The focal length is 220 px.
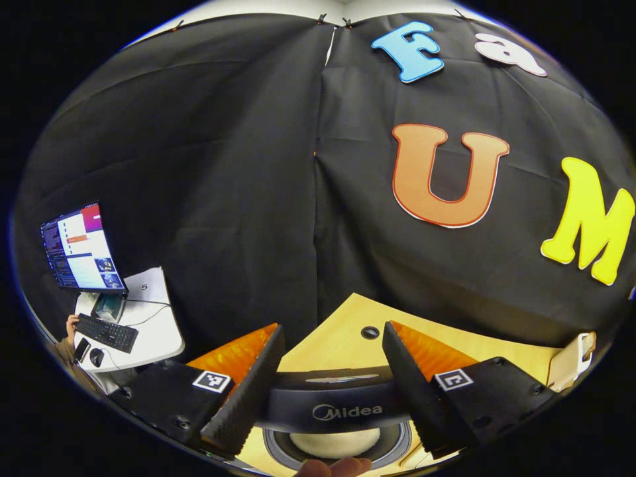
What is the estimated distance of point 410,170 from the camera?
48.9cm

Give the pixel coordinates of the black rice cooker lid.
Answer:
(332,401)

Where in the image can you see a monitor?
[80, 249]

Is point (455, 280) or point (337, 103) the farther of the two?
point (337, 103)

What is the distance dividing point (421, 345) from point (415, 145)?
0.541 m

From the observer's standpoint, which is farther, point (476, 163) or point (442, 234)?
point (442, 234)

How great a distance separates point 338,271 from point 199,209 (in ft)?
1.896

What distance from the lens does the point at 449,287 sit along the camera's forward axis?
0.483 m

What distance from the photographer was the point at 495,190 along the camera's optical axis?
13.46 inches

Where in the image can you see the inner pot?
[391,444]

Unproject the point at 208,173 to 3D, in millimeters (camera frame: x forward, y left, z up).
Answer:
(605, 371, 245)

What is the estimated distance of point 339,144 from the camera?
606 mm

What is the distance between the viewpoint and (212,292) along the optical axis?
794mm

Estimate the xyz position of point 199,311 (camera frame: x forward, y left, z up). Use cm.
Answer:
(81.1, 56.0, -37.8)

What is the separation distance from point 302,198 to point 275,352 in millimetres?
658

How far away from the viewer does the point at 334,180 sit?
649 millimetres

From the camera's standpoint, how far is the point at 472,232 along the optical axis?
0.408 metres

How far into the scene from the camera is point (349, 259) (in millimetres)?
734

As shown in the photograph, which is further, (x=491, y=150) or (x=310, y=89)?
(x=310, y=89)

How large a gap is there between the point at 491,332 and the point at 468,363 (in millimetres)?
629
